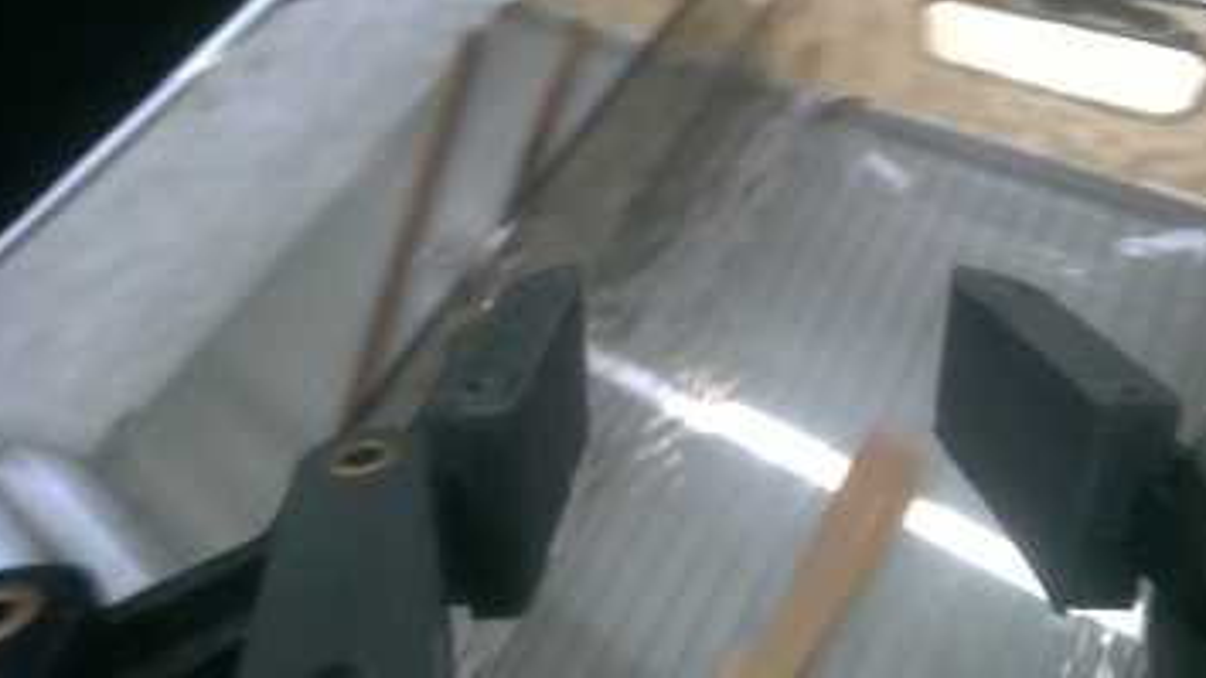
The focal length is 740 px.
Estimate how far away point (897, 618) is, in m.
0.20
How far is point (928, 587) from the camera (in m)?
0.20
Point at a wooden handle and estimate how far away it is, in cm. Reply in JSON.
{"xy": [870, 499], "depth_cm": 21.3}
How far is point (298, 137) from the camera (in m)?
0.30
